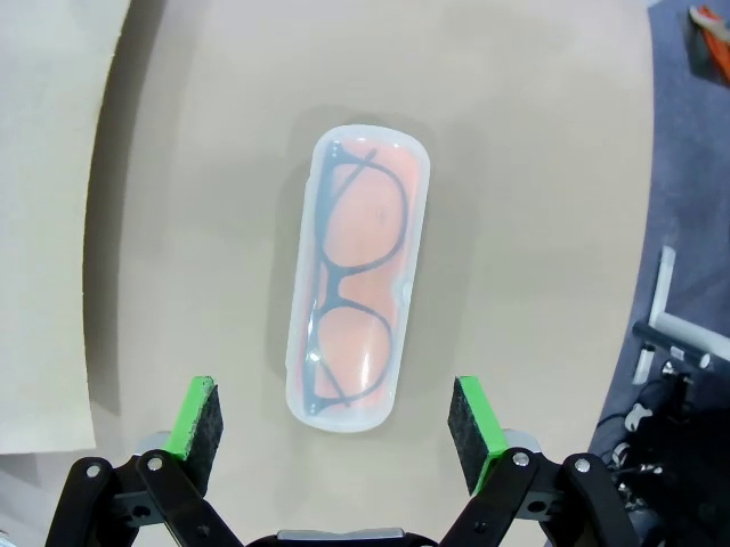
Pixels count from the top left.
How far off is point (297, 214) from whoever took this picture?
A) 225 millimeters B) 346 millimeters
A
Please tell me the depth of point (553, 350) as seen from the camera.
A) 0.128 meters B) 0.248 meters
B
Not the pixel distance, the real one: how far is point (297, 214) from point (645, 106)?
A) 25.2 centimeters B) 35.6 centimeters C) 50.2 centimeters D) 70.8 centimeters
A
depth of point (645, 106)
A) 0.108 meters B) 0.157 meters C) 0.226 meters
C
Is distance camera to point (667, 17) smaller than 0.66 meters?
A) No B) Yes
A
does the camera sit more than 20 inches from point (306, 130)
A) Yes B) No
B
